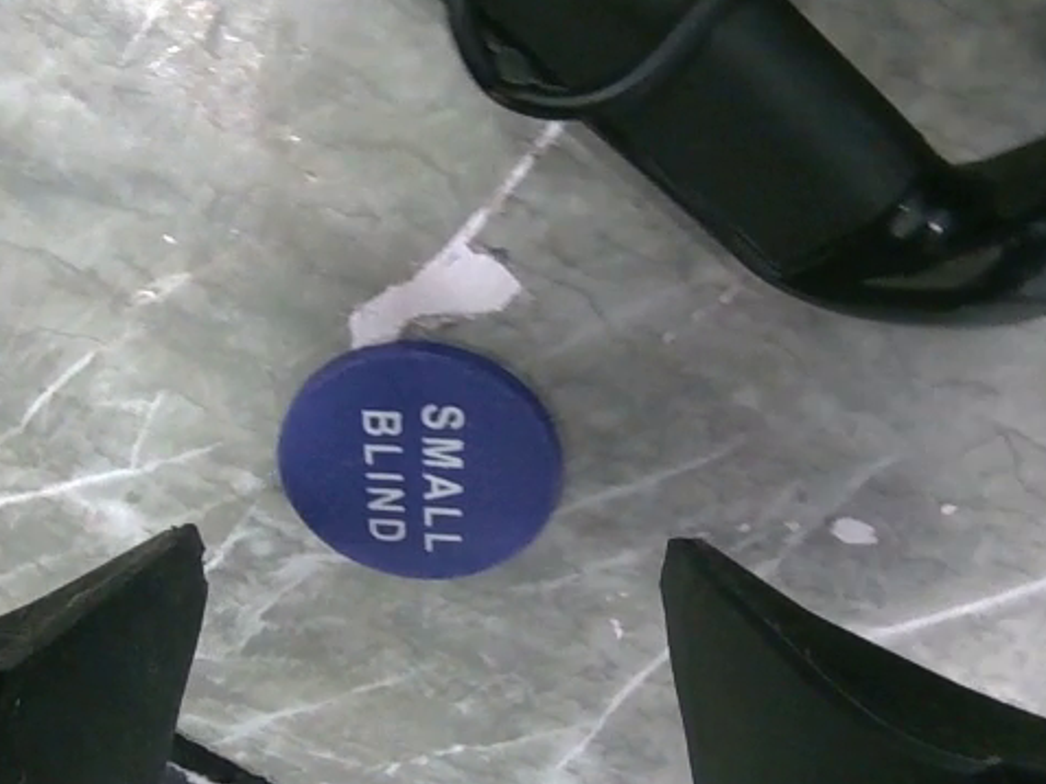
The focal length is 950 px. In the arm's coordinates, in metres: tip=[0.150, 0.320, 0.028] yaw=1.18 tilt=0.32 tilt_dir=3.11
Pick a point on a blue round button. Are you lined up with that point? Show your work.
Blue round button: at (419, 436)
Going straight down, the gripper lands at: (442, 493)
Error right in the image ≈ -0.004 m
Error up in the image ≈ 0.011 m
Image right, in the arm's axes = (cos(yaw), sin(yaw)) = (cos(1.18), sin(1.18)) = (0.381, 0.925)
Image up, in the arm's axes = (-sin(yaw), cos(yaw)) = (-0.925, 0.381)
Move = error right × image right + error up × image up = -0.004 × (0.381, 0.925) + 0.011 × (-0.925, 0.381) = (-0.012, 0.000) m
New position = tip + move = (0.150, 0.320) + (-0.012, 0.000) = (0.138, 0.320) m
Distance to move = √((-0.012)² + 0.000²) = 0.012 m
Lined up (within 0.02 m)? 0.012 < 0.02, so yes
